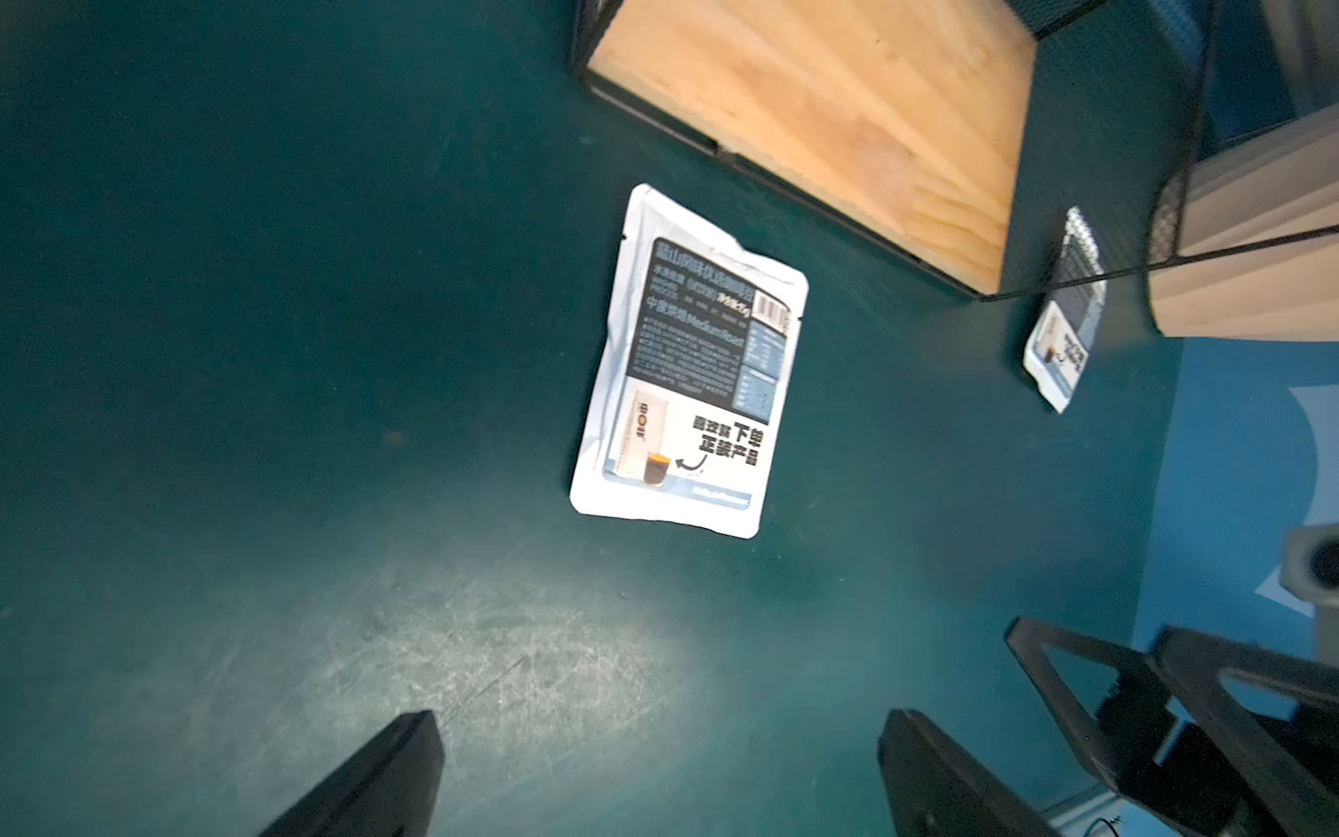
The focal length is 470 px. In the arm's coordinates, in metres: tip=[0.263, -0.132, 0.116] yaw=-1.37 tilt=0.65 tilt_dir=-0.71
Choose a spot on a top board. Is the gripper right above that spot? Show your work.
Top board: at (872, 97)
Going straight down, the gripper lands at: (528, 563)
Error right in the picture ~ 0.168 m
Error up in the picture ~ 0.198 m
Picture right, in the arm's axes = (cos(yaw), sin(yaw)) = (cos(-1.37), sin(-1.37)) = (0.199, -0.980)
Picture up, in the arm's axes = (-sin(yaw), cos(yaw)) = (0.980, 0.199)
Move = error right * picture right + error up * picture up = 0.168 * (0.199, -0.980) + 0.198 * (0.980, 0.199) = (0.227, -0.125) m
Target = tip + move = (0.263, -0.132) + (0.227, -0.125) = (0.490, -0.257) m
Length of the move = sqrt(0.227**2 + (-0.125)**2) = 0.259 m
Lined up (within 0.02 m)? 0.259 >= 0.02, so no
